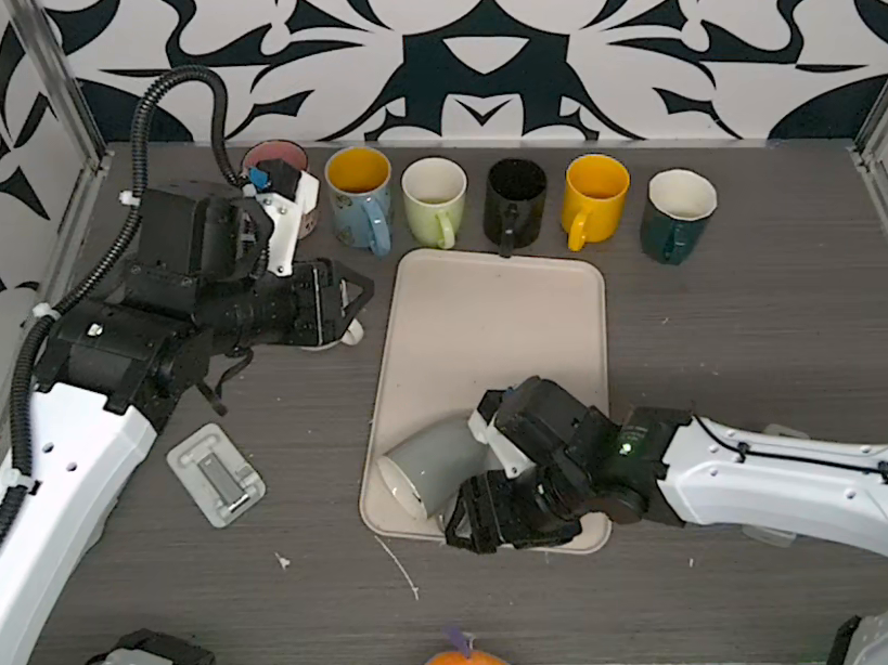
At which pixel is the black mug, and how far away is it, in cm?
(514, 194), 108.8 cm
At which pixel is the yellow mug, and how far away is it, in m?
(594, 193), 1.053 m
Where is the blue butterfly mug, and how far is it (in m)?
(359, 187), 1.036 m
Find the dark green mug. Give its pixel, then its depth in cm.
(679, 209), 105.5 cm
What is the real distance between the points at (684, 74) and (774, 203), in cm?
22.6
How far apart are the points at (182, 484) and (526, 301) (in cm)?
45.9
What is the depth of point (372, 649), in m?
0.80
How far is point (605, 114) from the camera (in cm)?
124.0
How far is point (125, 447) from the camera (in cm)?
48.4
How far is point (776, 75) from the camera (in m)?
1.19
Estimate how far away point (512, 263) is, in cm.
108.3
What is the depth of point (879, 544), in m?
0.49
